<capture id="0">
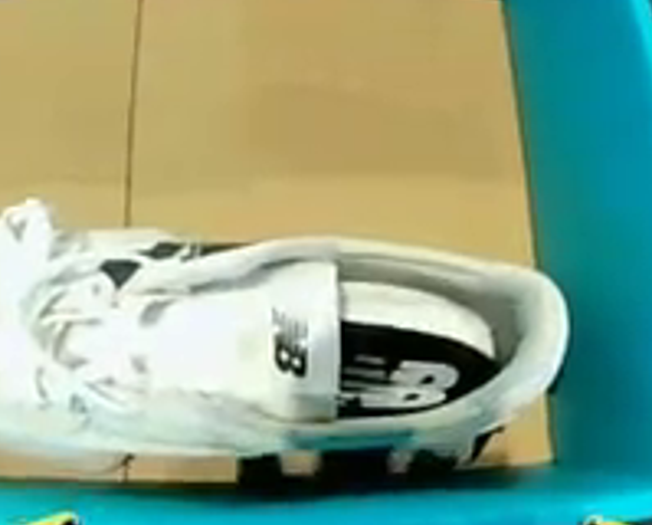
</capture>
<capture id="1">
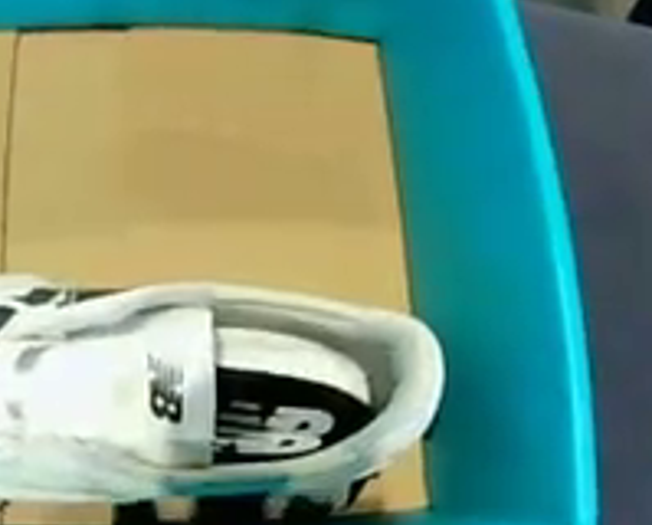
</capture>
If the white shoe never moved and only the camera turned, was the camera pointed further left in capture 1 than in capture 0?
no
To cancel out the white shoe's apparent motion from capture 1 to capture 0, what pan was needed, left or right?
right
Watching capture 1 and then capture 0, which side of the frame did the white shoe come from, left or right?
left
